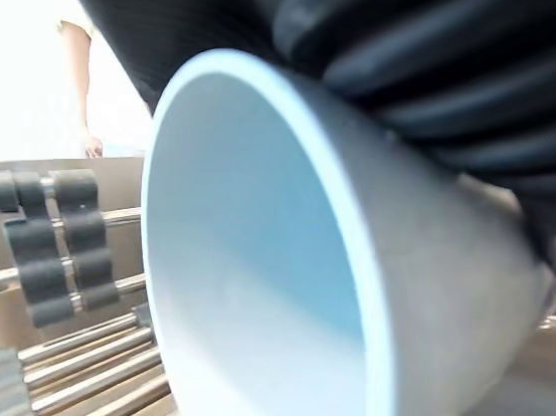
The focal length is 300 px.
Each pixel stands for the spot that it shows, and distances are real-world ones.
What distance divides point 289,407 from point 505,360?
6.1 centimetres

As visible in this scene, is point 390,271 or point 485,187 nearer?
point 390,271

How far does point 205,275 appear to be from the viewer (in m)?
0.116

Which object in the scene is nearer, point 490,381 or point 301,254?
point 490,381

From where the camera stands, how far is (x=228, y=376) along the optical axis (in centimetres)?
10.2

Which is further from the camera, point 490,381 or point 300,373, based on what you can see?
point 300,373

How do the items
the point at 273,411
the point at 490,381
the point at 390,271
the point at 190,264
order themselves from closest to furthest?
the point at 390,271 < the point at 490,381 < the point at 273,411 < the point at 190,264

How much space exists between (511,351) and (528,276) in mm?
18

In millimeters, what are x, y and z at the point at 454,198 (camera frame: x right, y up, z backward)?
(37, 2, -63)

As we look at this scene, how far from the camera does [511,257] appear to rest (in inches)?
2.67

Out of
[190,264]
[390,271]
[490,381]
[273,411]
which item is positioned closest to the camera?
[390,271]

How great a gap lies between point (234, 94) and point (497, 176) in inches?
2.51

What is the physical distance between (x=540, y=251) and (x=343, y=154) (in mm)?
67

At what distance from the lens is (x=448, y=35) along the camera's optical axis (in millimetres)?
46

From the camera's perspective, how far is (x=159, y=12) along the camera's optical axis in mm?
68

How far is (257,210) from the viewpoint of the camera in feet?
0.380

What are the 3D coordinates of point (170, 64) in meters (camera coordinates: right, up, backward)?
(-0.027, 0.036, -0.079)

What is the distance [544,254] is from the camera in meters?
0.074

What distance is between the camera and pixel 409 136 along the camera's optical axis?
0.062 meters

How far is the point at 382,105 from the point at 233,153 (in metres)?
0.053

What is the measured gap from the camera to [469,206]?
6.5cm

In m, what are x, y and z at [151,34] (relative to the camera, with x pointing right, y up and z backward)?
(-0.029, 0.040, -0.072)

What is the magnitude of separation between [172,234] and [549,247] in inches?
4.37
